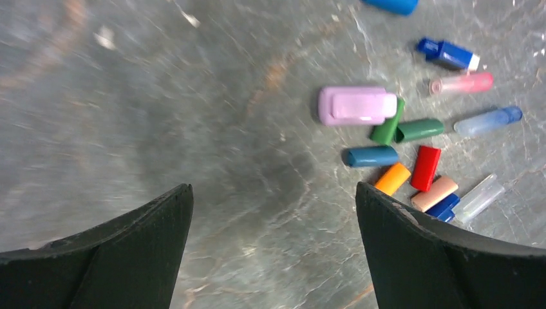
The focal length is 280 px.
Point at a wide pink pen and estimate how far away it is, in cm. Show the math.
Pixel: (469, 83)
Opposite edges: (429, 87), (493, 81)
Size in the image = √((493 − 429)² + (87 − 81)²) = 64 px
Actual size ≈ 4.2 cm
Depth = focal length × actual size ÷ size in the image = 280 × 4.2 ÷ 64 = 18.4 cm
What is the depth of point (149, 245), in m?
0.10
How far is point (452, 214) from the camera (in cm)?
19.5
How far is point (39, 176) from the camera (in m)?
0.16
